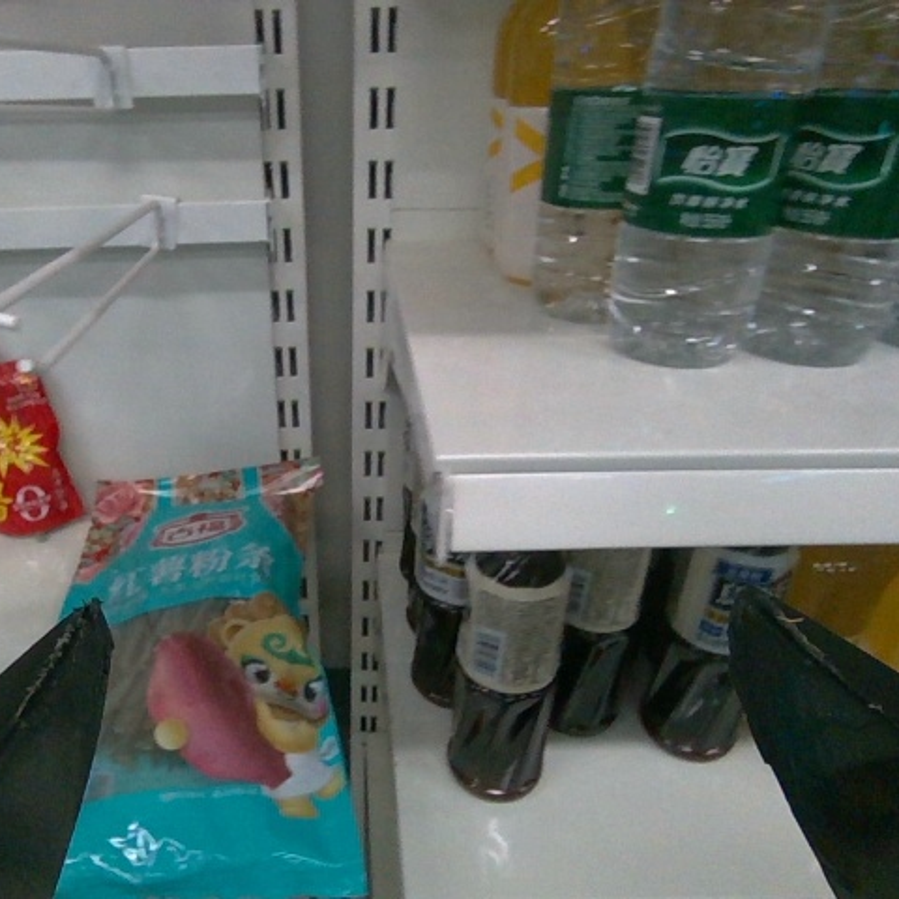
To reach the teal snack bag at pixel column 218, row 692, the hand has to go left.
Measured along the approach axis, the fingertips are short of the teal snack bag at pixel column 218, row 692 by 24 centimetres.
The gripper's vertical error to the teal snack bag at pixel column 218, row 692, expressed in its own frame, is 27 centimetres down.
